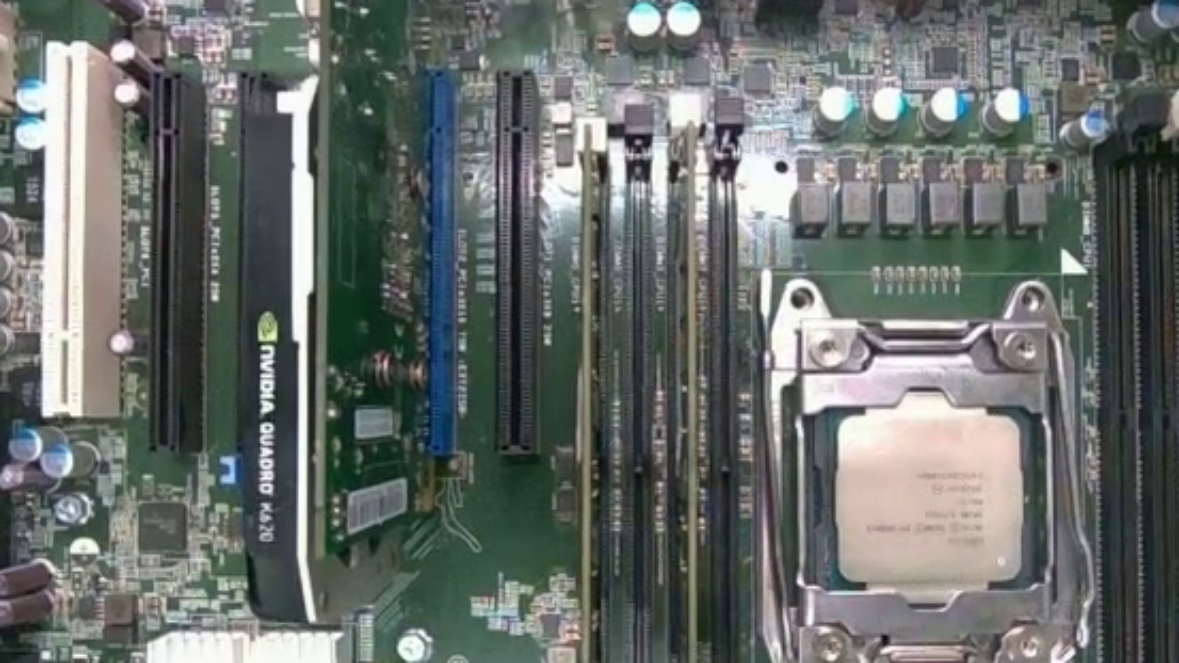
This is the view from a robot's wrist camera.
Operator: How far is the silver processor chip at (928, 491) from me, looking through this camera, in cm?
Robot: Estimated at 19.5 centimetres.
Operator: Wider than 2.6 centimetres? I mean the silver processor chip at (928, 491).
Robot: Yes.
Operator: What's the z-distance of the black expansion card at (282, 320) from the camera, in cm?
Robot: The depth is 13.4 centimetres.
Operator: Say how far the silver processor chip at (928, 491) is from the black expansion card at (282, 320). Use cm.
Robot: That's roughly 14.2 centimetres.
